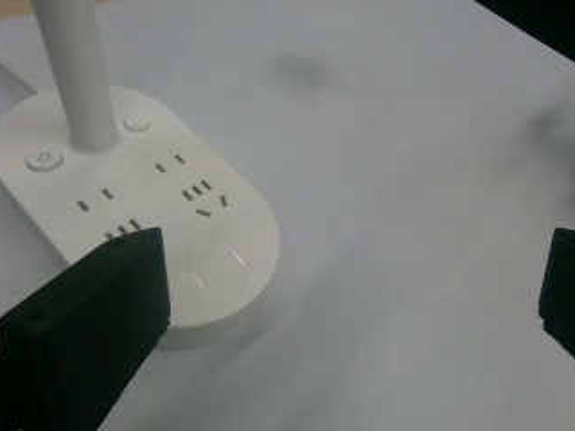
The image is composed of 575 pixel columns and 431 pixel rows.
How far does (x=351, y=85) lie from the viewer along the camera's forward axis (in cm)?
36.4

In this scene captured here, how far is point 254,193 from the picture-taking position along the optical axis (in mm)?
227

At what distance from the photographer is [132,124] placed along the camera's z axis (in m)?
0.236

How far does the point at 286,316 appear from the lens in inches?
8.75

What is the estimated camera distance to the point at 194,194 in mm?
219

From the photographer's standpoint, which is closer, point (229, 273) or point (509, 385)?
point (229, 273)

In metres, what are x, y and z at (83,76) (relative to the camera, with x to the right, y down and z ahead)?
(-0.093, -0.064, 0.185)

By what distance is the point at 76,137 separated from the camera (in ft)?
0.708

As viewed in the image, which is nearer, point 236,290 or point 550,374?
point 236,290

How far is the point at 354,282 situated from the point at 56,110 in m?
0.203

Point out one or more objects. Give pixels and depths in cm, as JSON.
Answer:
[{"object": "lamp stem", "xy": [72, 72], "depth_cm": 18.3}]

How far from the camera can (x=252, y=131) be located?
30.2 cm

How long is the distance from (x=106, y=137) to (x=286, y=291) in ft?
0.429

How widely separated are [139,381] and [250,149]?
0.551 ft

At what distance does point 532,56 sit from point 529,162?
224mm

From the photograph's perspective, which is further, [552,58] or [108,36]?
[552,58]

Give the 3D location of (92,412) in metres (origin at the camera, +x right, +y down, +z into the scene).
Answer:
(-0.032, 0.033, 0.067)

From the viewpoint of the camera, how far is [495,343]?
23.6 centimetres
